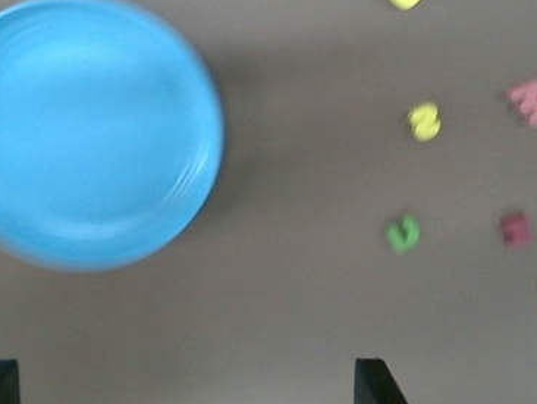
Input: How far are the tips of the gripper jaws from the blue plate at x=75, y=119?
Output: 283 mm
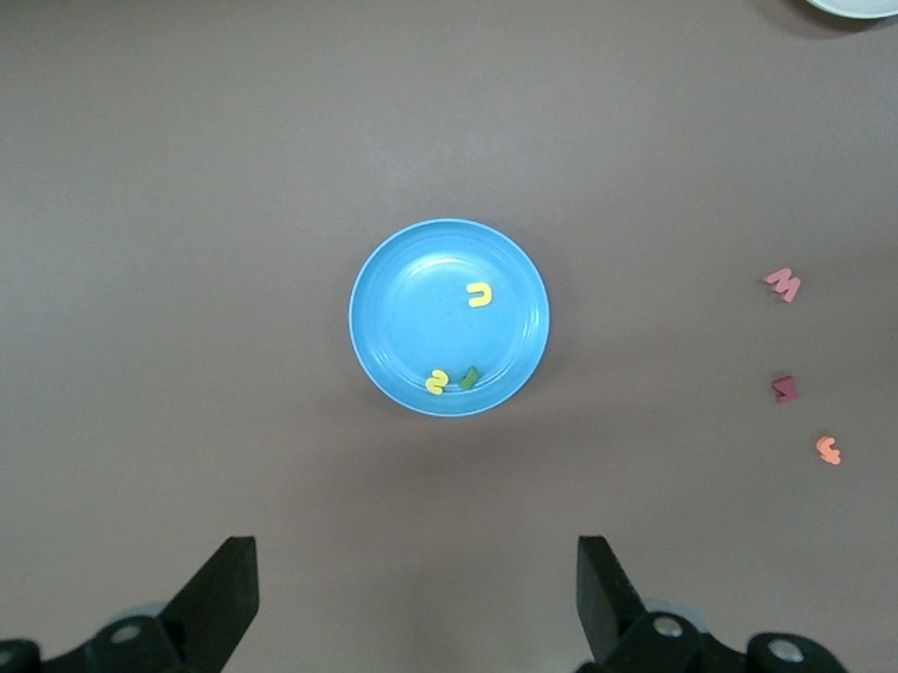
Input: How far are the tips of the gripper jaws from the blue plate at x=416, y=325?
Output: 402 mm
